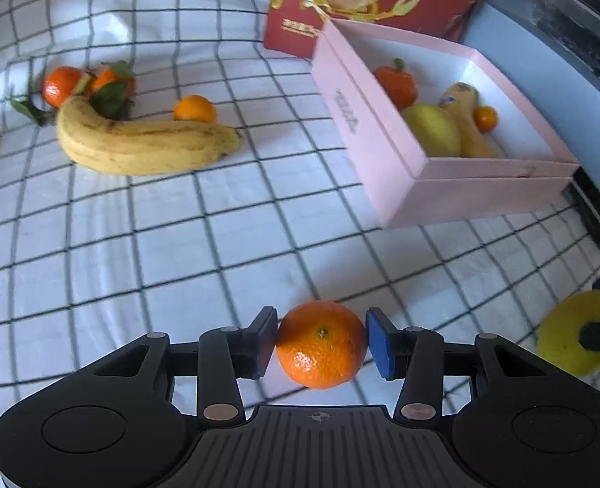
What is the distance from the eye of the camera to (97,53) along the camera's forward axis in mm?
237

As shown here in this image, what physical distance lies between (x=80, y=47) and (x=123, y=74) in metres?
0.087

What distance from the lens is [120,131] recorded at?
0.620 feet

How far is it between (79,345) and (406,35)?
14.87 inches

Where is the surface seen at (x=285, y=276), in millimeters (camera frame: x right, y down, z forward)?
(-8, 19, 194)

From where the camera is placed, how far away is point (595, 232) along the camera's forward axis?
264 millimetres

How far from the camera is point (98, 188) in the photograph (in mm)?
202

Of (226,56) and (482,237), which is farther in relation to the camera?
(226,56)

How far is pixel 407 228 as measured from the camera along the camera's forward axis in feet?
0.749

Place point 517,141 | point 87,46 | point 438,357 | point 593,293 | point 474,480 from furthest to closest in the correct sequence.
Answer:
1. point 517,141
2. point 87,46
3. point 593,293
4. point 438,357
5. point 474,480

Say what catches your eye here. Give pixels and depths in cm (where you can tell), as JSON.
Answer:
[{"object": "tangerine", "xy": [320, 344], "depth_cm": 13.1}, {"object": "small orange", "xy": [196, 109], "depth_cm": 21.7}, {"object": "pink box", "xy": [412, 189], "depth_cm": 19.0}, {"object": "banana", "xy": [139, 144], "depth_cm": 19.0}, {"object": "checked cloth", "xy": [139, 252], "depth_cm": 18.5}, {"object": "dark computer case", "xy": [596, 27]}]

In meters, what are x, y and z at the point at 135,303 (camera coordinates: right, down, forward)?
(-0.091, 0.033, 0.168)

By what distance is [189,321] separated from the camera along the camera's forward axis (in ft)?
0.557

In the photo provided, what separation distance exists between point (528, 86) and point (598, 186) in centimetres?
14.8

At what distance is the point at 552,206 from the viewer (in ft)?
0.923

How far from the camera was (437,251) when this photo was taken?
222mm

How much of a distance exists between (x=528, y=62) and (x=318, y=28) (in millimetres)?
257

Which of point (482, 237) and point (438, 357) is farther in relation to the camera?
point (482, 237)
